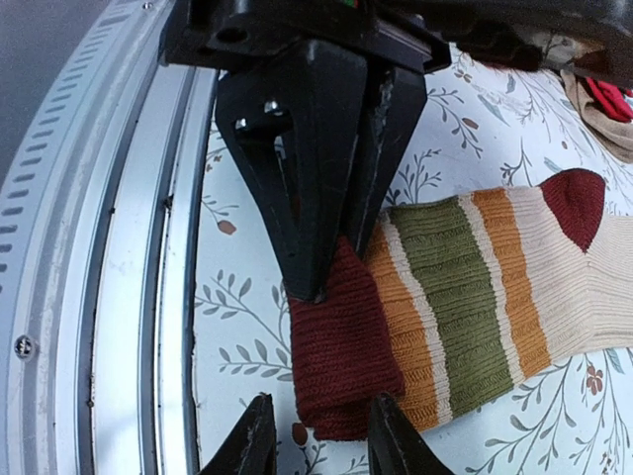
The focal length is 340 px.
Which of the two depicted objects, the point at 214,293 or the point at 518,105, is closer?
the point at 214,293

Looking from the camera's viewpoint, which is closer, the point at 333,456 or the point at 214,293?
the point at 333,456

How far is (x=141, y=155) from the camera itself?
153mm

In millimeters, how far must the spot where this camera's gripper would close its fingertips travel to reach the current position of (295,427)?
22

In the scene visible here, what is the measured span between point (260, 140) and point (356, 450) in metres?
0.119

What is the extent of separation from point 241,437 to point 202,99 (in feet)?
0.563

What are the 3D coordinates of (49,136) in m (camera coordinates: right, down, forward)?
(-0.163, -0.060, 0.154)

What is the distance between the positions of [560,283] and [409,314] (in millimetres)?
80

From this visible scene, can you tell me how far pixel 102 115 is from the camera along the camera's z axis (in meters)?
0.163

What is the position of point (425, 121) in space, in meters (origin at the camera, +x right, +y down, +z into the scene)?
(0.062, -0.066, 0.182)

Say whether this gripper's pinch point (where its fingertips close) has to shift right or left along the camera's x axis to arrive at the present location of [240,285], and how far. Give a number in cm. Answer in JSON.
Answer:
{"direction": "left", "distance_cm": 3.2}

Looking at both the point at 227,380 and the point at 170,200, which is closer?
the point at 227,380

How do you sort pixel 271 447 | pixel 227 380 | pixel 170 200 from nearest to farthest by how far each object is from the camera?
pixel 271 447 → pixel 227 380 → pixel 170 200

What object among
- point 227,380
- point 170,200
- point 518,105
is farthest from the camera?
point 518,105

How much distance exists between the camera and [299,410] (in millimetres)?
94

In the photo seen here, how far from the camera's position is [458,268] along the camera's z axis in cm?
12.6

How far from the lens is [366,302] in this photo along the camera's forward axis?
105mm

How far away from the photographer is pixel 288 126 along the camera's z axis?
0.356ft

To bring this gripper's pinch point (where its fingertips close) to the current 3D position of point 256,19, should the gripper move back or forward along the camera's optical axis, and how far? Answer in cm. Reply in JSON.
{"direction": "back", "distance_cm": 2.7}

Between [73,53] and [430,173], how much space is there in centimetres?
27.8

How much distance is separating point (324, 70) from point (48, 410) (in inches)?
6.23

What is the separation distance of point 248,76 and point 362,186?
0.172 feet

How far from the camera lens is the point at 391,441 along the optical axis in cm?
6.9

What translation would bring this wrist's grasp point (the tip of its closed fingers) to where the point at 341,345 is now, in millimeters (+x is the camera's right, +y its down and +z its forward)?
(6, -19, 6)

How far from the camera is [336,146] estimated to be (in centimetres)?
8.9

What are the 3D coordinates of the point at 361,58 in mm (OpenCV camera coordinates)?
(12, -49, 84)

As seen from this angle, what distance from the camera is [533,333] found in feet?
0.385
